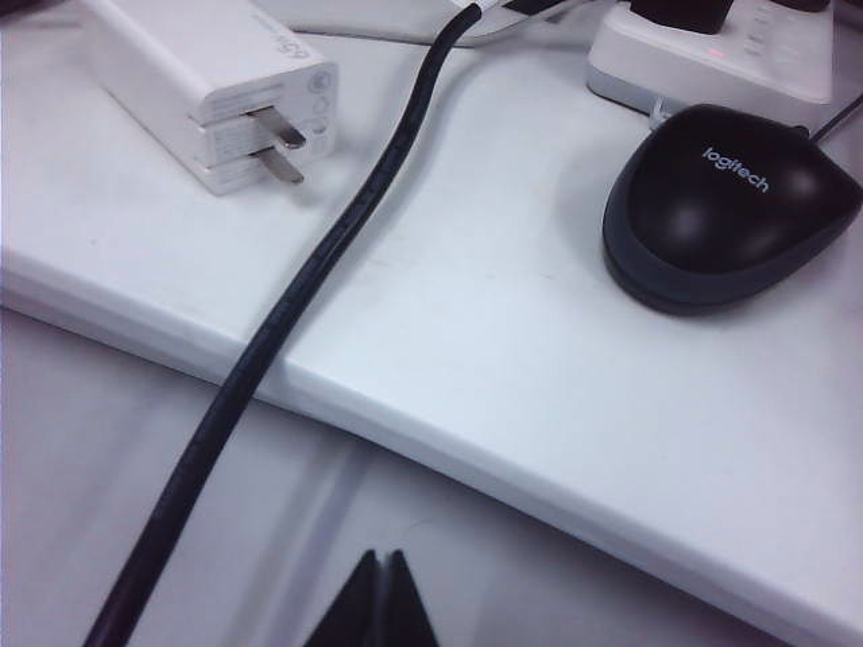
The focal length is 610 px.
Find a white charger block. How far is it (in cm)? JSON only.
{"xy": [217, 81], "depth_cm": 15.4}
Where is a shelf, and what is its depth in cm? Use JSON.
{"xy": [540, 391], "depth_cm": 15.0}
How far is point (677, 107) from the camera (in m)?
0.241
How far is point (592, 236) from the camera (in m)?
0.193
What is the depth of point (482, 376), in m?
0.149
